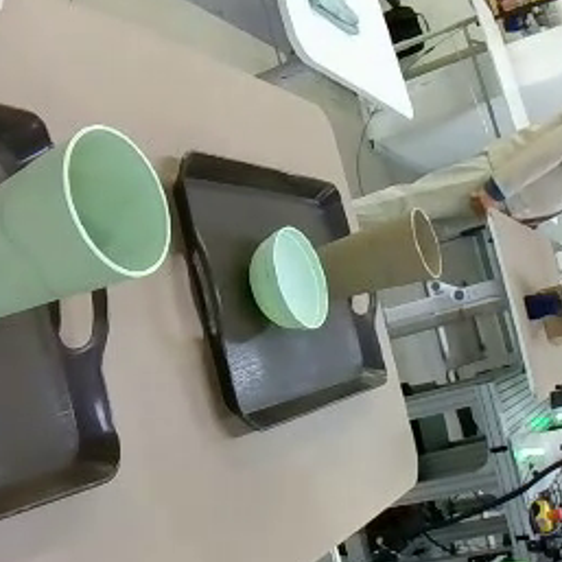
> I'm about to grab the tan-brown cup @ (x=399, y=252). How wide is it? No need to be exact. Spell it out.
Sixty-eight millimetres
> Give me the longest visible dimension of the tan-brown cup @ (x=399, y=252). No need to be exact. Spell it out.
One hundred forty millimetres
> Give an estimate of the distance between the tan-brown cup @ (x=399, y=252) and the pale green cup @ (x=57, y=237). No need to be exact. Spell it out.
Five hundred fifty-two millimetres
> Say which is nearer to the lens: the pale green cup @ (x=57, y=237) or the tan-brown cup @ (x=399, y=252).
The pale green cup
